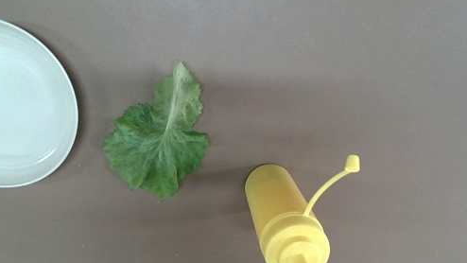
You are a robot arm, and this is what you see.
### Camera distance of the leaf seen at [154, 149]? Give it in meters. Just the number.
0.452

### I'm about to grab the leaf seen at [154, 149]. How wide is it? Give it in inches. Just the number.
5.5

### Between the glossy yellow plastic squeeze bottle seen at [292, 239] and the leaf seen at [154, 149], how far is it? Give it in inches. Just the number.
8.2

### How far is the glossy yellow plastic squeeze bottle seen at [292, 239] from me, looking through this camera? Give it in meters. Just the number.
0.331

